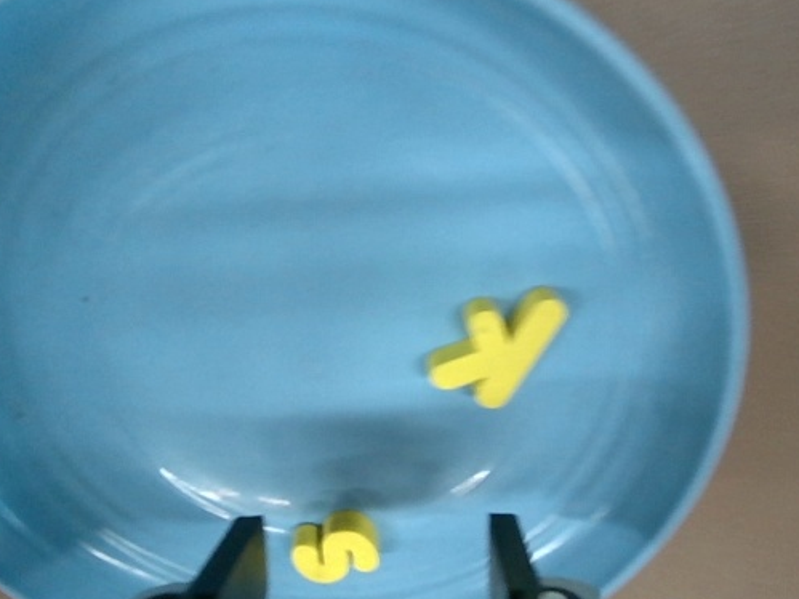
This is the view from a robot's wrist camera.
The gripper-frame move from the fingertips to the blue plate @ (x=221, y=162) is 3.2 cm to the left, 9.7 cm up and 2.0 cm back.
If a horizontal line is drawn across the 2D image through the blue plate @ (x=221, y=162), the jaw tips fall below it.
